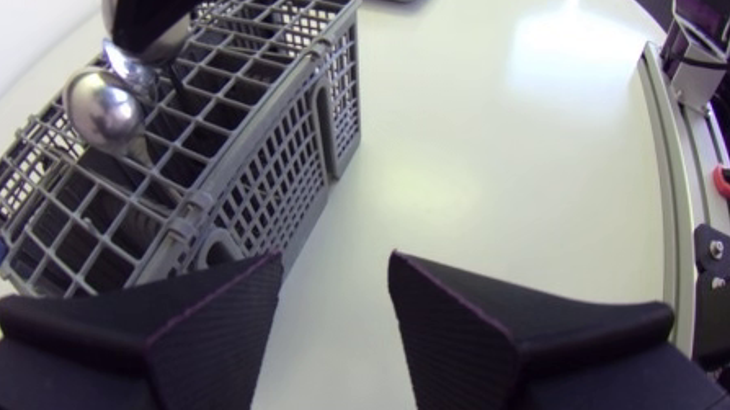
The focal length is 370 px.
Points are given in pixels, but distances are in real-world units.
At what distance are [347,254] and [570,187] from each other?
7.09 inches

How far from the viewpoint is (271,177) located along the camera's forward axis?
160 millimetres

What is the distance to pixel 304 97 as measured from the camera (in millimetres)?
175

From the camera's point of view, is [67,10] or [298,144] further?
[67,10]

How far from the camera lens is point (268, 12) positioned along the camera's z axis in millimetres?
180

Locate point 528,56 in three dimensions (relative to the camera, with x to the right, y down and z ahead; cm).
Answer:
(18.1, -15.6, 35.2)

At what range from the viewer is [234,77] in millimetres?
159

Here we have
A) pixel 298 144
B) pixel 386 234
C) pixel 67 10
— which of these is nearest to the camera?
pixel 298 144

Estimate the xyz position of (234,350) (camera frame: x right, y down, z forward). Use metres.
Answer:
(-0.026, 0.030, 0.069)

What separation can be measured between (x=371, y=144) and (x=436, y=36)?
17.7 centimetres

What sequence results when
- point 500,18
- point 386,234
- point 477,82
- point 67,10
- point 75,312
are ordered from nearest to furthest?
point 75,312, point 386,234, point 477,82, point 500,18, point 67,10

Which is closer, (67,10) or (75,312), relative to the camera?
(75,312)

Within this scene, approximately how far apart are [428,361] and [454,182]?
0.199 m

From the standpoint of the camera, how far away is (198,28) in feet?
0.576

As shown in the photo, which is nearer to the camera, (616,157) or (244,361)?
(244,361)

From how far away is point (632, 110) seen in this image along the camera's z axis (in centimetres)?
30.9

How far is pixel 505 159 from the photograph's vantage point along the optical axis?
0.275 meters

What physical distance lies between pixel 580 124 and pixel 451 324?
12.15 inches

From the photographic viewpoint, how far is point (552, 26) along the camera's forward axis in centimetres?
39.2

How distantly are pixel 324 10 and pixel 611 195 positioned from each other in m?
0.256

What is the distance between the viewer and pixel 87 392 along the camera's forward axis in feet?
0.103

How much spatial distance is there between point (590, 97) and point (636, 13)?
1.115ft

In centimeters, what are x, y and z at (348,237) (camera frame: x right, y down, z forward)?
(-1.1, 2.1, 24.2)
